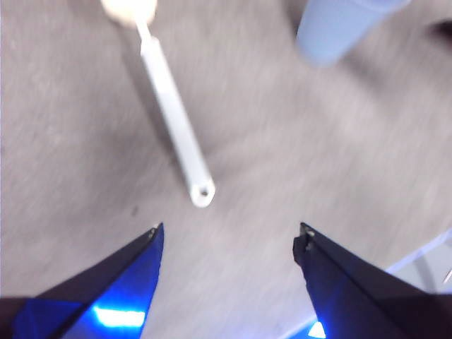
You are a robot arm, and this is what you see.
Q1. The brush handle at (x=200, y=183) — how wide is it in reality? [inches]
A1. Approx. 0.9 inches.

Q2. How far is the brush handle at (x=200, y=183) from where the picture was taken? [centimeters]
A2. Approx. 29.6 centimeters.

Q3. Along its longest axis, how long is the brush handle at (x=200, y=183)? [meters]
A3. Approx. 0.180 meters.

